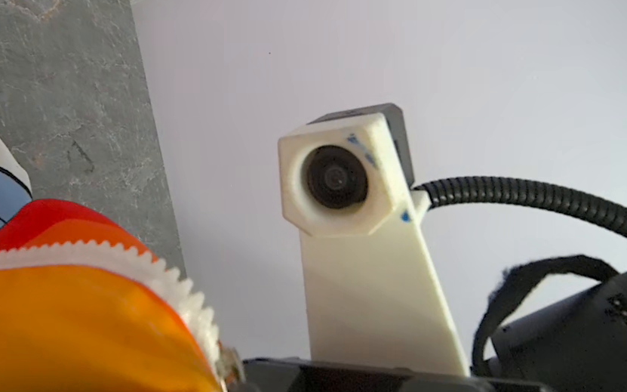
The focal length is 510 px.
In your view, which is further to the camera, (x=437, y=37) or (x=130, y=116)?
(x=437, y=37)

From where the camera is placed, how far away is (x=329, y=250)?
14.6 cm

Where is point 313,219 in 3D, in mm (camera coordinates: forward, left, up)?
(144, 1, -5)

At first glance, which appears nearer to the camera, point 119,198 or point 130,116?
point 119,198

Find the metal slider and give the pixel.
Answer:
(231, 364)

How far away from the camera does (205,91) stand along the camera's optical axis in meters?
0.761

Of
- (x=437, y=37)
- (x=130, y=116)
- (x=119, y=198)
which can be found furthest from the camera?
(x=437, y=37)

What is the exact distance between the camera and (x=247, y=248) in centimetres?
75.3

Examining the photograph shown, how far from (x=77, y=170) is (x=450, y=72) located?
516 millimetres

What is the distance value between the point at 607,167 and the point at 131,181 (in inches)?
23.54

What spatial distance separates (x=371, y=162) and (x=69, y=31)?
50.9cm

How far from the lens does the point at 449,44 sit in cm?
74.3

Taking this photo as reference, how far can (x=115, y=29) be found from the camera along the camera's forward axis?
657 mm

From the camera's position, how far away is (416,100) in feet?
2.444

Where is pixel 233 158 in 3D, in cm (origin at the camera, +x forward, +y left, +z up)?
(75.7, 12.4, 5.5)

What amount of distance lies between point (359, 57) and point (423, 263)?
64.6 centimetres

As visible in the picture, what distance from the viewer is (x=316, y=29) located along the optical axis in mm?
754

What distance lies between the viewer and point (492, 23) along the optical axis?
0.740 meters
